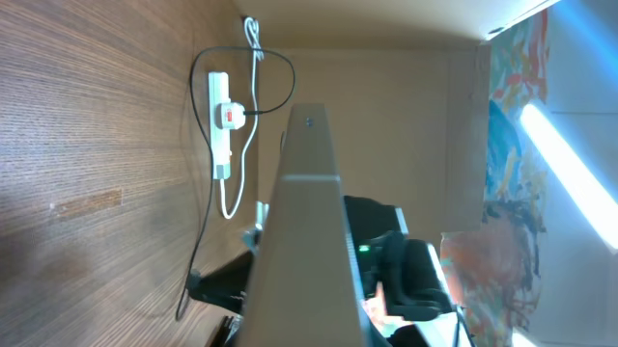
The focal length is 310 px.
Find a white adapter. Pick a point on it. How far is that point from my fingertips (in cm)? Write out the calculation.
Where the fingertips would meet: pixel (306, 284), depth ≈ 9.5 cm
White adapter: pixel (228, 117), depth ≈ 56.7 cm
Forward = object depth - fingertip depth = 56.7 - 9.5 = 47.2 cm
Right of the fingertips ≈ -14.6 cm
Down from the fingertips ≈ -13.8 cm
Straight-line distance = √(forward² + right² + down²) = √(47.2² + (-14.6)² + (-13.8)²) = 51.3 cm
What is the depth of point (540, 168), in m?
2.279
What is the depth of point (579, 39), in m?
2.276
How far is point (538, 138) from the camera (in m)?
2.250
